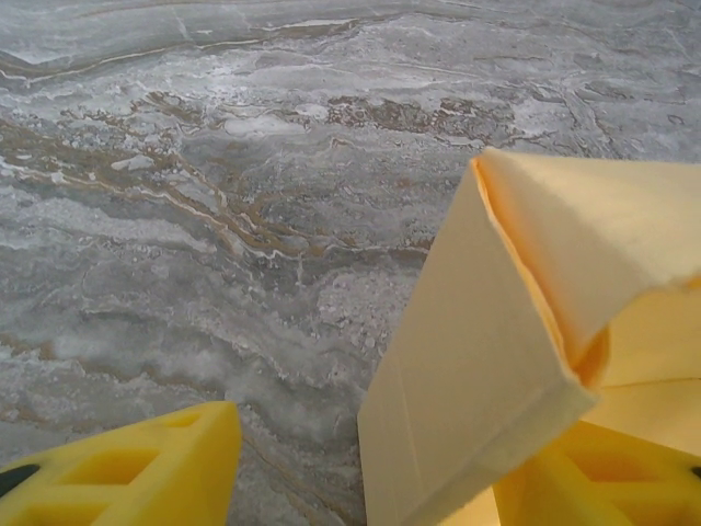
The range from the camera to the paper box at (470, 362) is 7.0 centimeters.
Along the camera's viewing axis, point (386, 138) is 22.9 centimeters out.
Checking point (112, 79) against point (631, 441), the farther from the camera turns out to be point (112, 79).
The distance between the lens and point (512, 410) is 5.8 centimeters.
